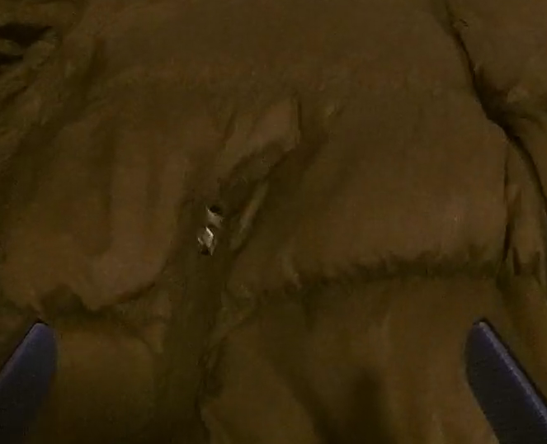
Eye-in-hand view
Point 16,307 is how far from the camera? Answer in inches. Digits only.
7.0
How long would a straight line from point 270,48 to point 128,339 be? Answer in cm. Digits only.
16.4
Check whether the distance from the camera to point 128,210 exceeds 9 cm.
yes
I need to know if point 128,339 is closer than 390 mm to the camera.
yes
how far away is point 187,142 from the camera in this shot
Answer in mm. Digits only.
216
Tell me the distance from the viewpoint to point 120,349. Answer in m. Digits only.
0.179
